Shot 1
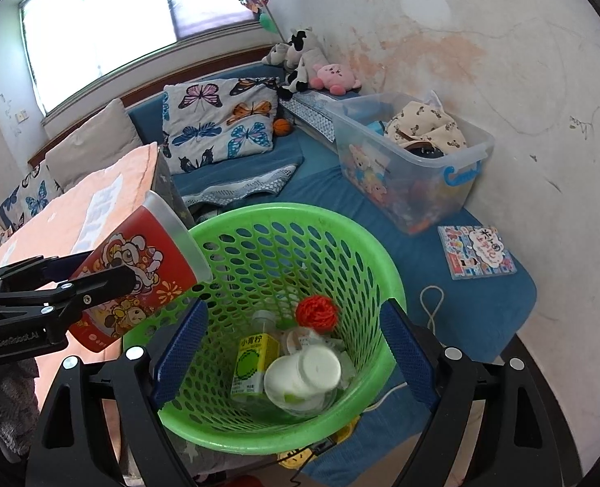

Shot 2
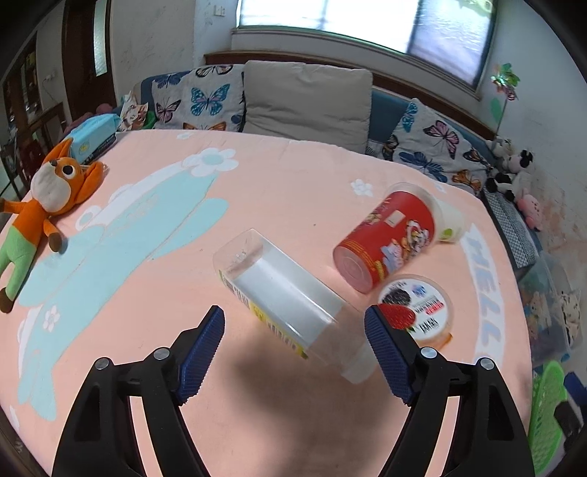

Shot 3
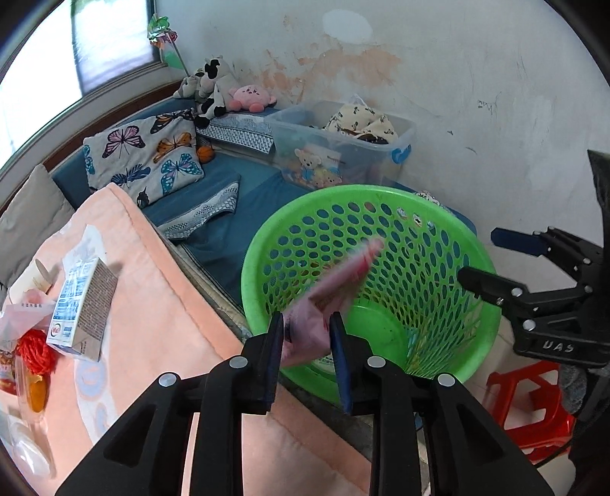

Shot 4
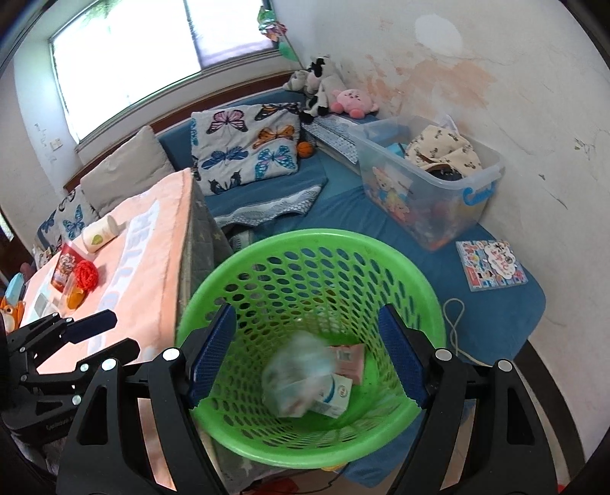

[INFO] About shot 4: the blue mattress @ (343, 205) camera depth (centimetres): 80
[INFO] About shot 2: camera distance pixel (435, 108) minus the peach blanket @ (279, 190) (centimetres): 68
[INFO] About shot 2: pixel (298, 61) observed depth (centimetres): 102
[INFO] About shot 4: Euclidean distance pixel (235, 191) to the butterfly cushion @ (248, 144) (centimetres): 26
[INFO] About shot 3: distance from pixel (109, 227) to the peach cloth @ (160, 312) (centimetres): 22
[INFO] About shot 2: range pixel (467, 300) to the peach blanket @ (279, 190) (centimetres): 31
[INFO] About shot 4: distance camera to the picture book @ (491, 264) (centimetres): 51
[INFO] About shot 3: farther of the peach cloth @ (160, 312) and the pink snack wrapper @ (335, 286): peach cloth
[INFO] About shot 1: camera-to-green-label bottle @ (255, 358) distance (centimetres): 31
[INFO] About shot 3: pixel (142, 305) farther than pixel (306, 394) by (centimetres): 4
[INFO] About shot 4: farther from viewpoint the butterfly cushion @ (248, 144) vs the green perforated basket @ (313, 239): butterfly cushion
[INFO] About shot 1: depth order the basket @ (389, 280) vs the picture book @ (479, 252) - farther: picture book
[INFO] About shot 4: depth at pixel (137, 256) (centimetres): 34
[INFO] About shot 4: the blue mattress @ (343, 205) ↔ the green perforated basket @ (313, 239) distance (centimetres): 53
